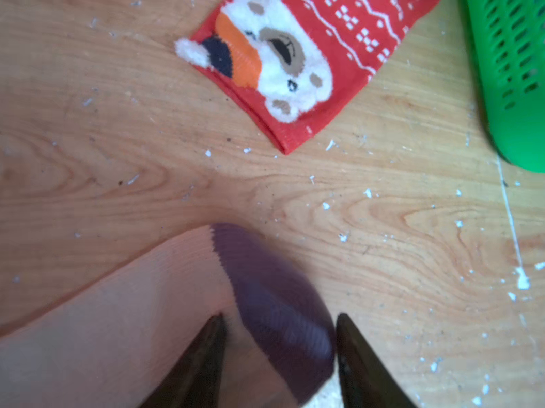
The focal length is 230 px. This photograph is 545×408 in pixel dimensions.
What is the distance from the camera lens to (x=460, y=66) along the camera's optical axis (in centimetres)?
15.7

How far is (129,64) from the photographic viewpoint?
0.102m

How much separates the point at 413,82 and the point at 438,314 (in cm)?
13.1

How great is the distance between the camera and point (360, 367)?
0.068 m

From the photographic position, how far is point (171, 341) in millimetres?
93

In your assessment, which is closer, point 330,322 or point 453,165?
point 330,322

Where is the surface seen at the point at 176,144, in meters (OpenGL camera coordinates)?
(-0.043, 0.025, -0.103)

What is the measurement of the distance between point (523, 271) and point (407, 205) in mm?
95

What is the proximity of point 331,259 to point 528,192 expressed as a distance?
0.159 meters

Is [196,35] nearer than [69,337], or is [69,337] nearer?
[69,337]

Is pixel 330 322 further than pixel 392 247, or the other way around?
pixel 392 247

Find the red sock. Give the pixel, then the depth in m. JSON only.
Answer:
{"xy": [296, 60], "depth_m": 0.115}

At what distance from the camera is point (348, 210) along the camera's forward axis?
121mm

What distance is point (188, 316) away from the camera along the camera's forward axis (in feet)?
0.315

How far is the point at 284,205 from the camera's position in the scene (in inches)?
4.43

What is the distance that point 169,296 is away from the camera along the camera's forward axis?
0.095 metres

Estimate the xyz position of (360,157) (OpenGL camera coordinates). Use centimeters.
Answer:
(4.9, 2.4, -12.7)

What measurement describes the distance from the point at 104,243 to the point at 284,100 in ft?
0.318
